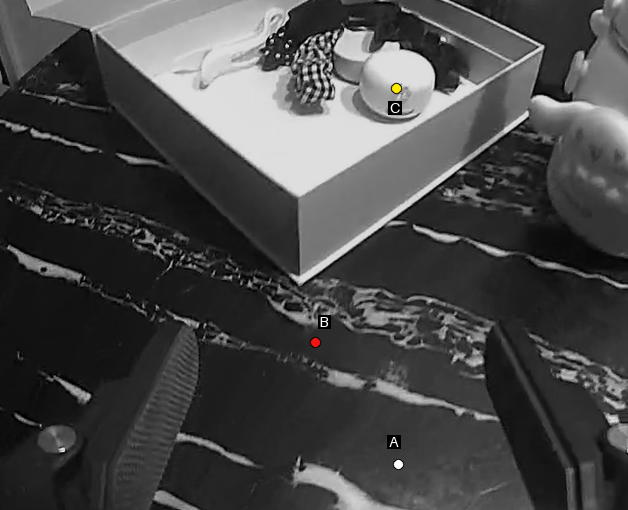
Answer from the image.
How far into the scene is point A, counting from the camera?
21.9 centimetres

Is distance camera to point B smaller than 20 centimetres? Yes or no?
No

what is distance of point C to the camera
33.3 centimetres

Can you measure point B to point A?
7.1 centimetres

